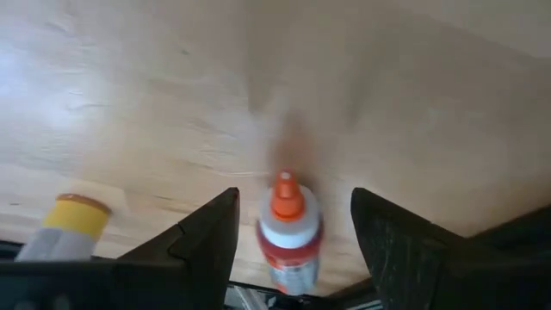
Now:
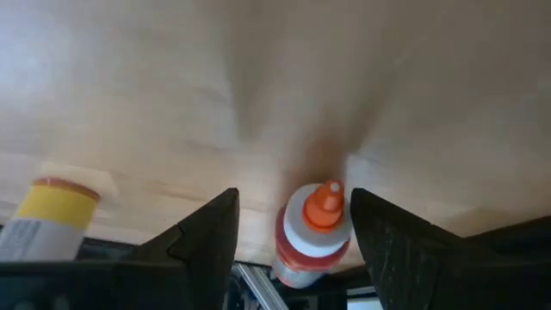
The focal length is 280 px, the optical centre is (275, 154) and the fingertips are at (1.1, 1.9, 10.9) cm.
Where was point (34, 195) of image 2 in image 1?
[58, 208]
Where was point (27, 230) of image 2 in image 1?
[50, 237]
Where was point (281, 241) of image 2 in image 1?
[264, 243]
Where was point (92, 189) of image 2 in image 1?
[106, 205]
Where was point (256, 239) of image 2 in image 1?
[253, 258]
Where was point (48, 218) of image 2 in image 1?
[68, 227]
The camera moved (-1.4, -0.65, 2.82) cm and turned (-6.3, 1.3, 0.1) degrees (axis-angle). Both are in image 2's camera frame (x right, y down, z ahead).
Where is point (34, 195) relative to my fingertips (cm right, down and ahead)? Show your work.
Same point in image 1: (58, 208)
Lens distortion: small
Without the rotation = (58, 208) rotated by (6.3, -1.3, -0.1) degrees = (51, 178)
Shift in x = 51 - 34 = 17 px
Pixels from centre = 51 - 275 = -224 px
Depth = (focal length * move right - pixels from centre * move ahead) / shift = (280 * (-1.4) - (-224) * 2.82) / 17 = (-392 - (-631.68)) / 17 = 239.68 / 17 = 14.1 cm
Right of the camera ≈ -12.3 cm
Down from the camera ≈ 2.1 cm
Offset = (right, down, depth) - fingertips = (-12.3, 2.1, 14.1) - (1.1, 1.9, 10.9) = (-13.4, 0.2, 3.2) cm
Would closing now pinch that exact spot? no
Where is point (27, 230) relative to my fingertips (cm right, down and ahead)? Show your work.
Same point in image 1: (50, 237)
Lens distortion: small
Without the rotation = (50, 237) rotated by (6.3, -1.3, -0.1) degrees = (46, 206)
Shift in y = 206 - 230 = -24 px
Pixels from centre = 206 - 154 = 52 px
Depth = (focal length * move down - pixels from centre * move ahead) / shift = (280 * (-0.65) - 52 * 2.82) / (-24) = (-182 - 146.64) / (-24) = -328.64 / (-24) = 13.7 cm
Right of the camera ≈ -12.3 cm
Down from the camera ≈ 3.7 cm
Offset = (right, down, depth) - fingertips = (-12.3, 3.7, 13.7) - (1.1, 1.9, 10.9) = (-13.4, 1.8, 2.8) cm
Would closing now pinch that exact spot? no
